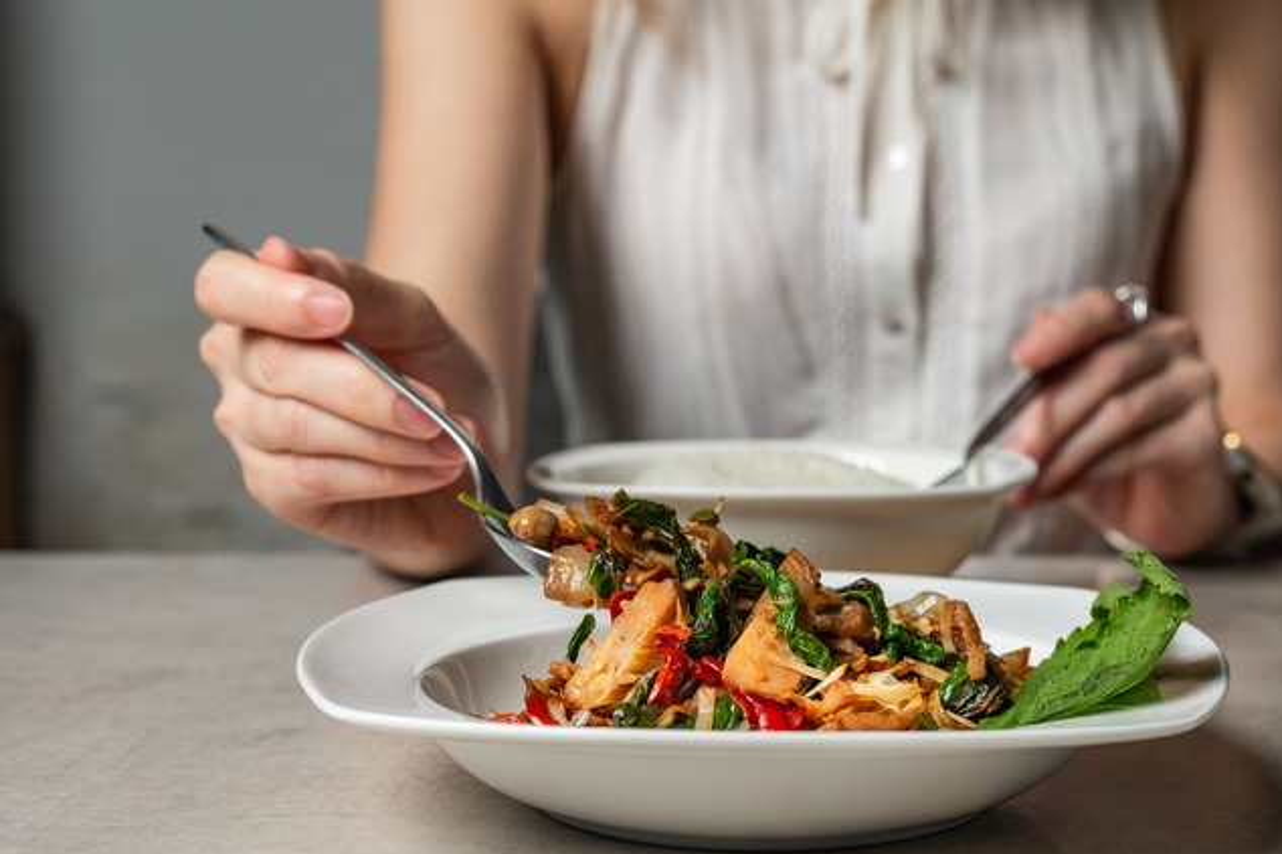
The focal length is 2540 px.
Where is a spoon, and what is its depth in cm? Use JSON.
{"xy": [453, 432], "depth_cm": 82.1}
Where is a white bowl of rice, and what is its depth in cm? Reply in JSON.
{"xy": [809, 492], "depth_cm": 80.9}
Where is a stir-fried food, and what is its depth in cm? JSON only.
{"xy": [801, 638], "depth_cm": 65.3}
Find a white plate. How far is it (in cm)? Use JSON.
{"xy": [718, 776], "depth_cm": 58.5}
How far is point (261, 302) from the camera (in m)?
0.836
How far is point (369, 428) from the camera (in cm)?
86.1
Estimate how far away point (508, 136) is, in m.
1.230
